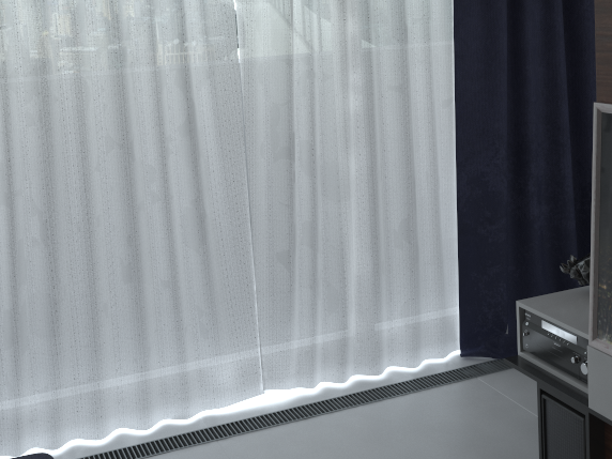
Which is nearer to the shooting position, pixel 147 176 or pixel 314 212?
pixel 147 176

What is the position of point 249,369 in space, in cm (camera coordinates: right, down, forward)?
(-21, 53, 371)

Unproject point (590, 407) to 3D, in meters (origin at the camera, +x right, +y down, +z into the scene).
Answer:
(0.82, 0.51, 2.82)

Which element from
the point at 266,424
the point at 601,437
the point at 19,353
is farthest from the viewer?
the point at 266,424

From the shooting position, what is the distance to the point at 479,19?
3779 mm

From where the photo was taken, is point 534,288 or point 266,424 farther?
point 534,288

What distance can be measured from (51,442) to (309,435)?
2.97 feet

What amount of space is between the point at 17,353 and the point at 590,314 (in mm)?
1908

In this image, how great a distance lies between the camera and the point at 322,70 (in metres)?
3.61

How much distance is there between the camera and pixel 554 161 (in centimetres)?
403

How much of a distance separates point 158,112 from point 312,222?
745 mm

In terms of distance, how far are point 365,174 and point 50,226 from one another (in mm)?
1219

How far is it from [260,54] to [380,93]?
535 mm

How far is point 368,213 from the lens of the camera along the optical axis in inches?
148

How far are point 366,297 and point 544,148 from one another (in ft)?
3.30

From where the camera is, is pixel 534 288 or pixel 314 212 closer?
pixel 314 212

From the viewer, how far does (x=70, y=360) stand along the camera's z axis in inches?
136

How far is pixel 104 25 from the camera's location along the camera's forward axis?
10.5ft

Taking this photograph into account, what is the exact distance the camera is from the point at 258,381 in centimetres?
374

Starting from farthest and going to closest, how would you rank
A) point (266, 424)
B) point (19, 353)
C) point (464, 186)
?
1. point (464, 186)
2. point (266, 424)
3. point (19, 353)

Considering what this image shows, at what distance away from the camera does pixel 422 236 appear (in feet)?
12.9

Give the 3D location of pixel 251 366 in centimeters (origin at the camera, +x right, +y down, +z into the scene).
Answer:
(-21, 52, 371)

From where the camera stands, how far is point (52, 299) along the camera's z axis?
10.9 feet
